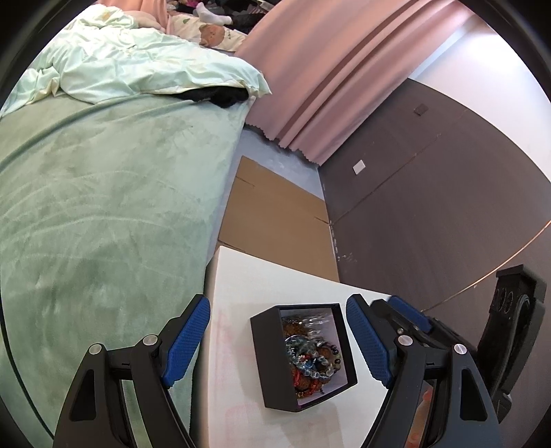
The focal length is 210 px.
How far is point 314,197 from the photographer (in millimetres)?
1463

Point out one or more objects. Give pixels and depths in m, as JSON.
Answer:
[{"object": "black box", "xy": [303, 355], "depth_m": 0.230}, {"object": "white worktop", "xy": [276, 279], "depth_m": 0.304}]

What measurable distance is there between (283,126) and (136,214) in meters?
1.429

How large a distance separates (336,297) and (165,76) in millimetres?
626

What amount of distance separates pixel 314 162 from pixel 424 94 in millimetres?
1126

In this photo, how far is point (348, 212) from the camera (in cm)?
125.5

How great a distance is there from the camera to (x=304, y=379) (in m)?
0.199

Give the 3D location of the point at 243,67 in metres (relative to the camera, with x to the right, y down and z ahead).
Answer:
(-0.111, -0.561, 0.517)

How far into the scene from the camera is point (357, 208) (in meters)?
1.203

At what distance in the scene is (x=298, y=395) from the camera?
0.664ft

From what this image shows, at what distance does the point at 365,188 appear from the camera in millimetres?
1190

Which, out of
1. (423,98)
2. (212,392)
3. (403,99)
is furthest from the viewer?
(403,99)

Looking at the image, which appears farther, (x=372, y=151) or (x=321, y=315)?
(x=372, y=151)

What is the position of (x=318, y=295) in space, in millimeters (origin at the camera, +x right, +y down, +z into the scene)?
(68, 92, 337)

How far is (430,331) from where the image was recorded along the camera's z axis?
0.160 meters

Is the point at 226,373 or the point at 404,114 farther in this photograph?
the point at 404,114

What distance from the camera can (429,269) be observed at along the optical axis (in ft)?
2.273

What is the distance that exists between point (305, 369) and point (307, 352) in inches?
1.47
